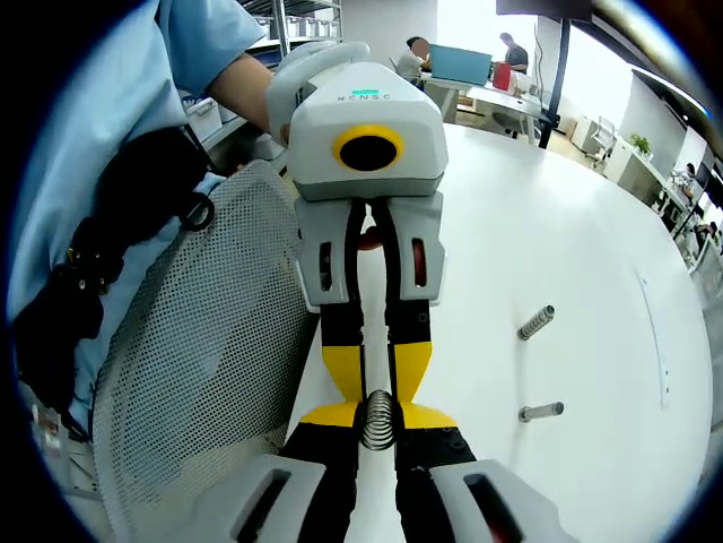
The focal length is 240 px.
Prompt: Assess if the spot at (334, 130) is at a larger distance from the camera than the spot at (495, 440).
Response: No.

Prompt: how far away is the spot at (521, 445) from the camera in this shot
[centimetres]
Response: 16.6cm.

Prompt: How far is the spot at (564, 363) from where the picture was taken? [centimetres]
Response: 20.4cm.

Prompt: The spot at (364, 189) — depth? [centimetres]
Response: 11.6cm.

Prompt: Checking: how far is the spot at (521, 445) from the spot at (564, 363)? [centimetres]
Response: 11.0cm.

